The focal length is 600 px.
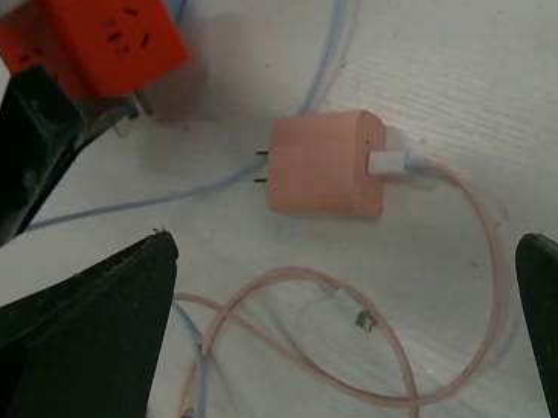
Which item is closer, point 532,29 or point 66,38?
point 532,29

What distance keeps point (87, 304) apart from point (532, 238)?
97 mm

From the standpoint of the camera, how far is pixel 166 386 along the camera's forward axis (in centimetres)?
30.7

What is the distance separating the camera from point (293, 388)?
26.5cm

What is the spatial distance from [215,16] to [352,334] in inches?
7.16

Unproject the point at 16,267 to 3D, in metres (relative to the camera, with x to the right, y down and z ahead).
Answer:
(-0.161, 0.036, 0.391)

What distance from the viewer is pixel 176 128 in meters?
0.327

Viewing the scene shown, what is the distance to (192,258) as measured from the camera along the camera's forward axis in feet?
1.011

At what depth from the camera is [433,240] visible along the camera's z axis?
235mm

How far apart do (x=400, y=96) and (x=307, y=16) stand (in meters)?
0.069

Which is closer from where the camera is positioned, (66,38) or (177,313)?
(66,38)

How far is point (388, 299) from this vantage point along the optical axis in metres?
0.244

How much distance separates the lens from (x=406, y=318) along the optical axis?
238 millimetres

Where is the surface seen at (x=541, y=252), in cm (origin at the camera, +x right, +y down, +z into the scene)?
(5.7, 1.0, 12.6)

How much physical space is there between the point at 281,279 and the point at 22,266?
0.194 meters

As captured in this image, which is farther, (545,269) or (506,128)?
(506,128)

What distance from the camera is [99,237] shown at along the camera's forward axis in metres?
0.350

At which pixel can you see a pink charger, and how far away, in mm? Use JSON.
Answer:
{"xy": [327, 165], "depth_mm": 237}
